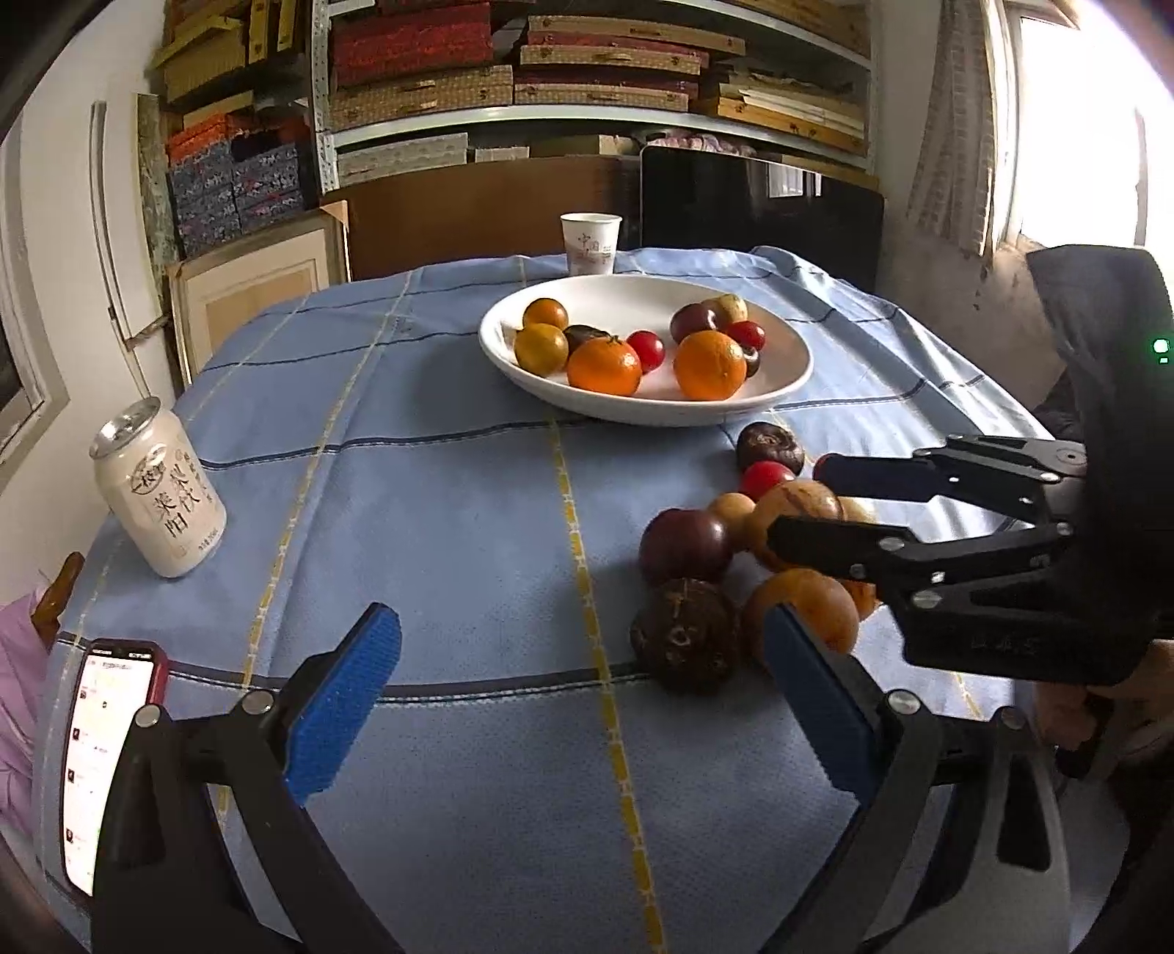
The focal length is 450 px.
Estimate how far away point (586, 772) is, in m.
0.132
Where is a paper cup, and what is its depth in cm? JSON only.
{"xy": [588, 233], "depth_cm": 46.3}
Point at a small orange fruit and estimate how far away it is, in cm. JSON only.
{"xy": [711, 362], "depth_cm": 26.2}
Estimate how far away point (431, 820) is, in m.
0.115
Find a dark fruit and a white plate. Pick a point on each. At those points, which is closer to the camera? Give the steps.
Dark fruit: at (690, 544), depth ≈ 17.1 cm
White plate: at (621, 306), depth ≈ 41.5 cm
Depths: 17.1 < 41.5
Closer: dark fruit
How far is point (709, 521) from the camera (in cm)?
17.6
